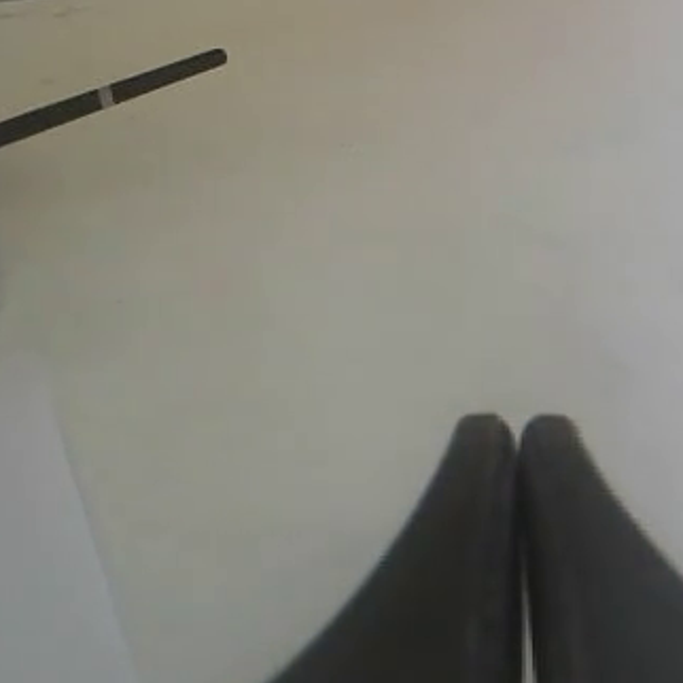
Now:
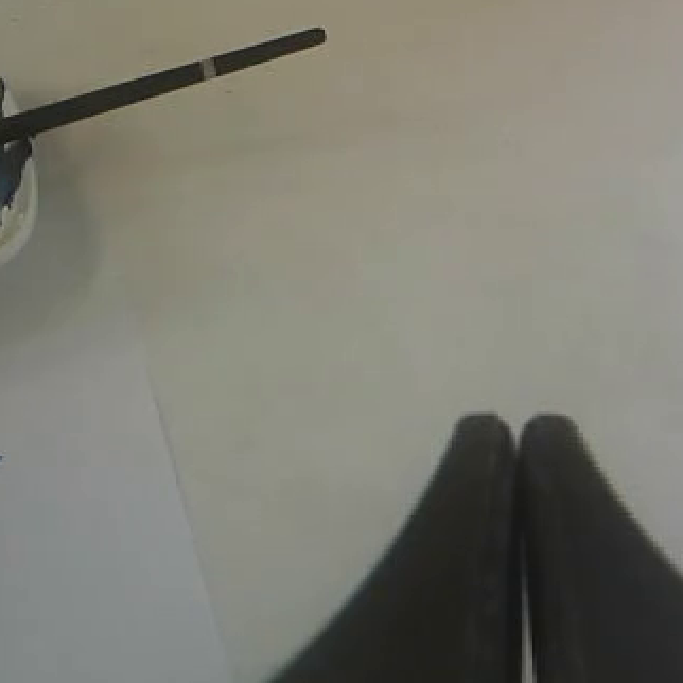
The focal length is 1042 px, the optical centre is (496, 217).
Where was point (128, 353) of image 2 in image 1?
[31, 394]
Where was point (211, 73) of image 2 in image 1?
[109, 101]
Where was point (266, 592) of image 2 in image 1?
[179, 629]
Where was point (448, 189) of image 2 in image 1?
[357, 205]
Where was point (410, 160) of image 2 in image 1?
[318, 177]
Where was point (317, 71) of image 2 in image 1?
[219, 92]
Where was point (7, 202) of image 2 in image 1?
out of view
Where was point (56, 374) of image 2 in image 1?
out of view
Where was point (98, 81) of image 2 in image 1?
out of view
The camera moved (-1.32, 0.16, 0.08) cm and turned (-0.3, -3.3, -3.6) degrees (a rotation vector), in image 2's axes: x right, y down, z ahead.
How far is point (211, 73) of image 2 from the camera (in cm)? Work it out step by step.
Match in image 1: (109, 101)
Lens distortion: small
With the camera's turn undone = (109, 101) rotated by (0.3, 3.3, 3.6) degrees = (184, 76)
Disparity in x = 184 - 211 = -27 px
Pixels from centre = 184 - 496 = -312 px
Depth = (focal length * move right - pixels from centre * move ahead) / disparity = (1042 * (-1.32) - (-312) * 0.08) / (-27) = (-1375.44 - (-24.96)) / (-27) = -1350.48 / (-27) = 50.0 cm
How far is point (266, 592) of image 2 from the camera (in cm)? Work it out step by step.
Match in image 1: (179, 629)
Lens distortion: small
With the camera's turn undone = (179, 629) rotated by (0.3, 3.3, 3.6) degrees = (220, 598)
Disparity in x = 220 - 266 = -46 px
Pixels from centre = 220 - 496 = -276 px
Depth = (focal length * move right - pixels from centre * move ahead) / disparity = (1042 * (-1.32) - (-276) * 0.08) / (-46) = (-1375.44 - (-22.08)) / (-46) = -1353.36 / (-46) = 29.4 cm
